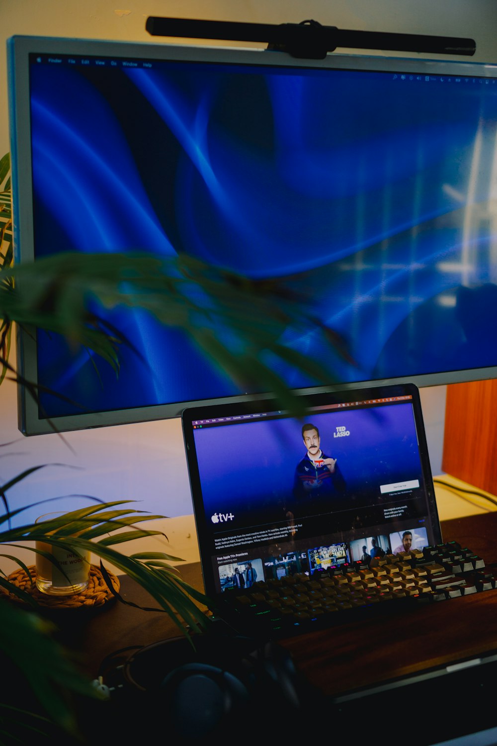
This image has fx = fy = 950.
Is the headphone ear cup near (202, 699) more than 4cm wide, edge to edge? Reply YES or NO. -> YES
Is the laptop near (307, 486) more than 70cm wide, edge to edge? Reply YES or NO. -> NO
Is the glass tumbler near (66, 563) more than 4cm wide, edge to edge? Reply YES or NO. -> YES
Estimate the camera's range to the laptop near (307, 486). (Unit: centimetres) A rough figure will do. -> It's about 118cm away.
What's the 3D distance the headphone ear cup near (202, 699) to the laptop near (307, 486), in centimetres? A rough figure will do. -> It's about 36cm.
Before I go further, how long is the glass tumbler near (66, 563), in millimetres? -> My estimate is 99mm.
